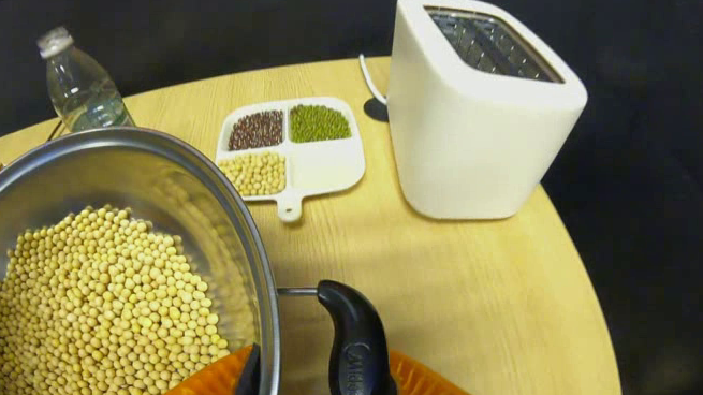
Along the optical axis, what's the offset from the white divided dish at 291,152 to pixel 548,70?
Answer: Approx. -15 cm.
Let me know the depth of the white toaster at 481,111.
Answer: Approx. 23 cm.
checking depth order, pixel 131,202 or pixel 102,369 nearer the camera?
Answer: Pixel 102,369.
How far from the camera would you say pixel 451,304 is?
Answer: Approx. 29 cm.
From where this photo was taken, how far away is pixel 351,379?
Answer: Approx. 11 cm.
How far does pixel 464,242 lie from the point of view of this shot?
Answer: Approx. 33 cm.
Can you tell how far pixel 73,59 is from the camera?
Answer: Approx. 27 cm.
